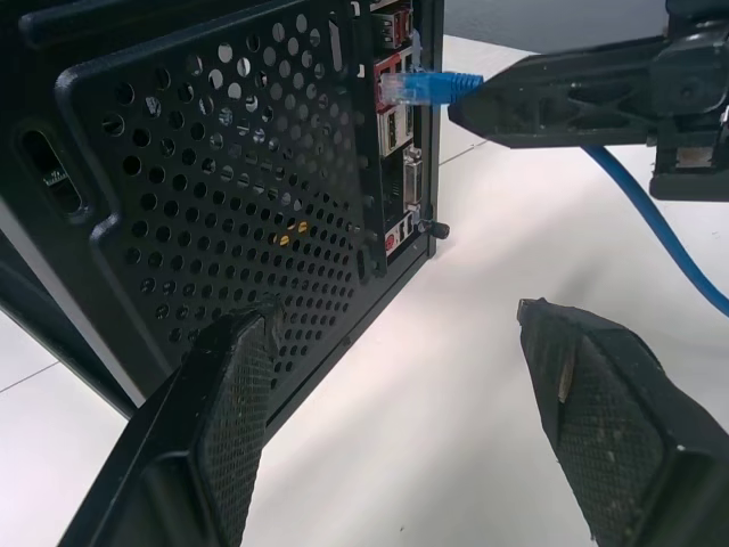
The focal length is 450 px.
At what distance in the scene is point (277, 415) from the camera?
0.204 m

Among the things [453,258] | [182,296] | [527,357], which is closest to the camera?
[527,357]

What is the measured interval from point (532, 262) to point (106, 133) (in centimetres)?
24.7

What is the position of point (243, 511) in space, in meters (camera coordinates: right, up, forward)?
(-0.021, -0.040, 0.076)

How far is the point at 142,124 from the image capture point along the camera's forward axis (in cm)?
11.0

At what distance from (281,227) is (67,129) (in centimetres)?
7.7

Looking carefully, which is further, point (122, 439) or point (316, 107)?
point (316, 107)

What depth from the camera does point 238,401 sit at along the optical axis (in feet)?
0.241

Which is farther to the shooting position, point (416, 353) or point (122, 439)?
point (416, 353)

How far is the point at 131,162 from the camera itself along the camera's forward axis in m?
0.112

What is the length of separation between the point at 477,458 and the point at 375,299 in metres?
0.099

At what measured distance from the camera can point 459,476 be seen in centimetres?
18.5

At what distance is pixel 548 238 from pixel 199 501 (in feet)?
0.939

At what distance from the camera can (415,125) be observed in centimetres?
22.4

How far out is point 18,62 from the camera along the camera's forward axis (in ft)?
0.285

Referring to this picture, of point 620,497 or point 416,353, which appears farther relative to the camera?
point 416,353

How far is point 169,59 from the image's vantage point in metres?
0.110

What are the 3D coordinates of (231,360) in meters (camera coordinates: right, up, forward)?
(-0.021, -0.014, 0.073)

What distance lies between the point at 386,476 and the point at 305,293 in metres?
0.084

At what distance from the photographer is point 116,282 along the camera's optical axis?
11.7cm

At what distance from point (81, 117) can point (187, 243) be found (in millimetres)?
44

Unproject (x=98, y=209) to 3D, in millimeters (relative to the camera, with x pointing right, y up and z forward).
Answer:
(-64, 16, 108)

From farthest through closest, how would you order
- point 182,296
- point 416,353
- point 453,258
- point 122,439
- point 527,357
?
point 453,258, point 416,353, point 182,296, point 527,357, point 122,439
